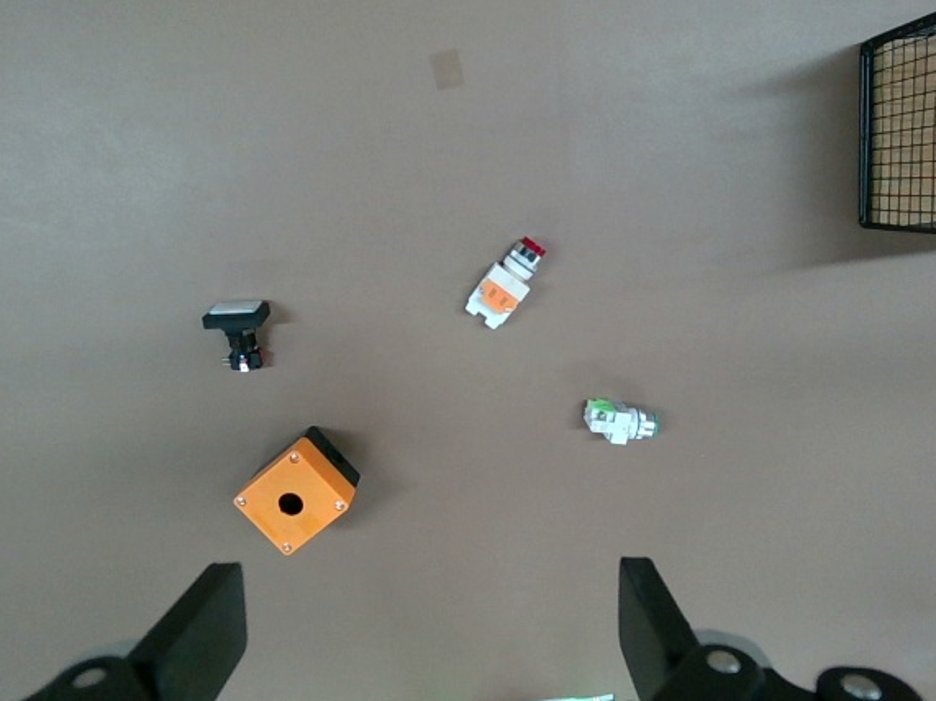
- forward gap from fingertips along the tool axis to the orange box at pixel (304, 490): 0.38 metres
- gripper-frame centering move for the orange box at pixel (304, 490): 0.14 metres to the left, 0.11 metres down
